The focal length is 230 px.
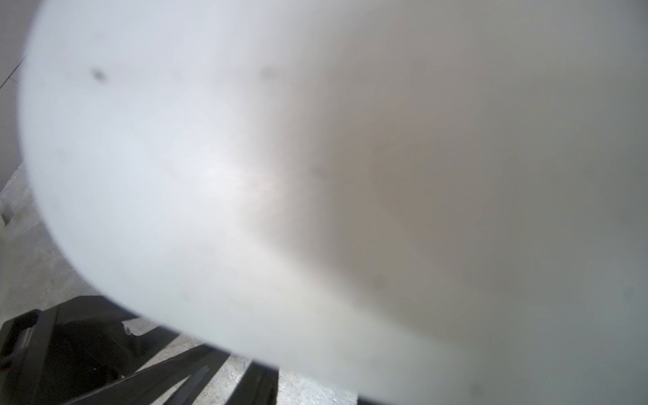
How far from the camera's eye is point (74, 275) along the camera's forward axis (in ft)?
0.940

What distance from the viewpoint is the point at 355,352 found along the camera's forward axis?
0.064 m

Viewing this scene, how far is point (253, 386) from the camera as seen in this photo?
6.7 centimetres

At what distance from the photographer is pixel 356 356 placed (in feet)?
0.210

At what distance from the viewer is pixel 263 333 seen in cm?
6.8

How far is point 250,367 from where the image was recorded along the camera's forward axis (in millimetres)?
76

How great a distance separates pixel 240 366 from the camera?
0.713 feet

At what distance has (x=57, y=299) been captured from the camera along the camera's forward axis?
28.2cm
